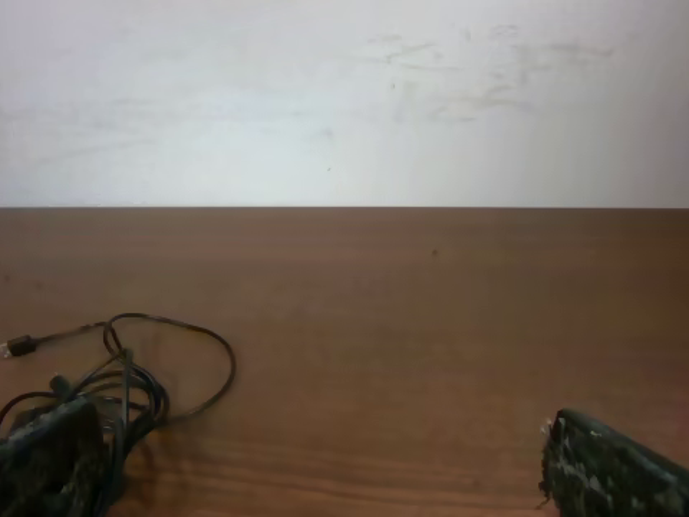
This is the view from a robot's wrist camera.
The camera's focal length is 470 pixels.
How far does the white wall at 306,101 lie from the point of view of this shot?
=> 57.4 cm.
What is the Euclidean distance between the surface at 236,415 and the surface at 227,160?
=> 39.2 cm.
